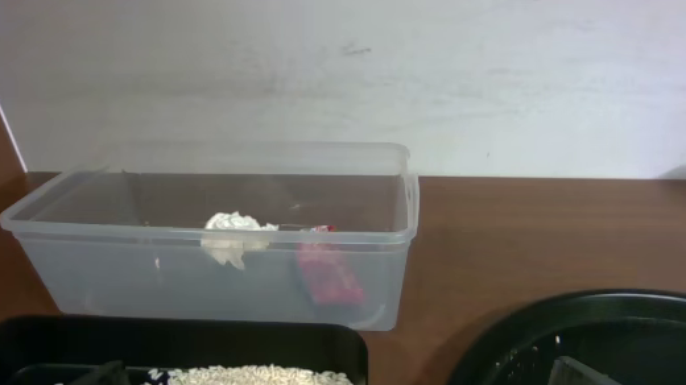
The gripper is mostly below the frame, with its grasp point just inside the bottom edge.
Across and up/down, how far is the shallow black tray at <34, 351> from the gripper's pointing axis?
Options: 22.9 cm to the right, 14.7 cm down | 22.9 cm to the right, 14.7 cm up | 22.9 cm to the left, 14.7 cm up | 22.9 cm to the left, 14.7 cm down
22.9 cm to the left, 14.7 cm down

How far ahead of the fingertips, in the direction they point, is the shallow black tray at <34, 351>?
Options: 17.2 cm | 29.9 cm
17.2 cm

